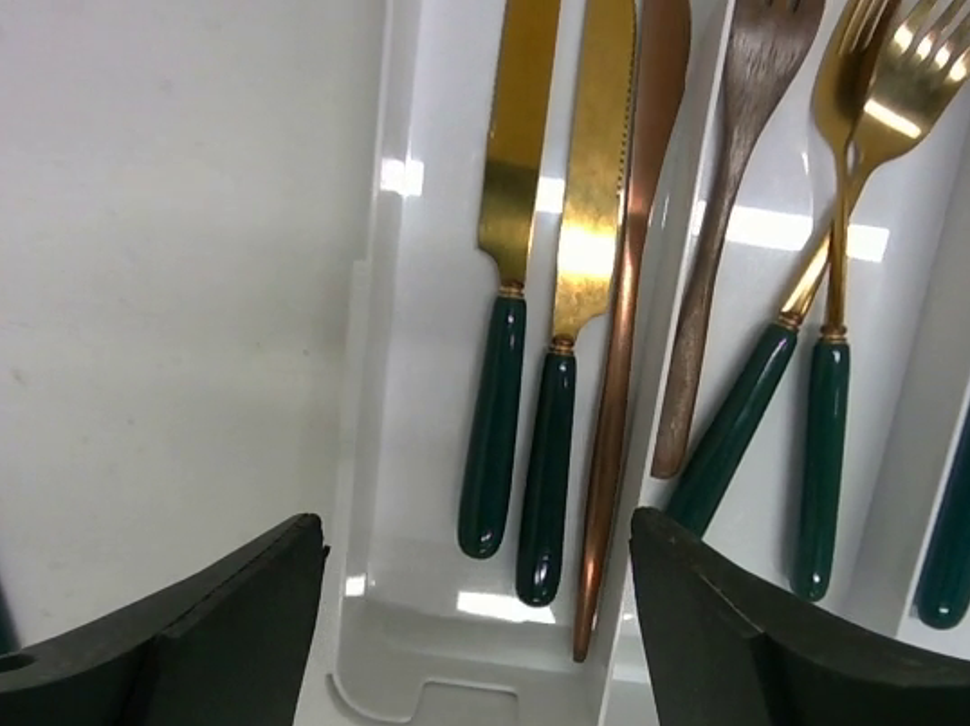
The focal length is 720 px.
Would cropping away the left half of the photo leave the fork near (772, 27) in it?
yes
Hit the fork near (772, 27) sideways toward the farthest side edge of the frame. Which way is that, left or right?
left
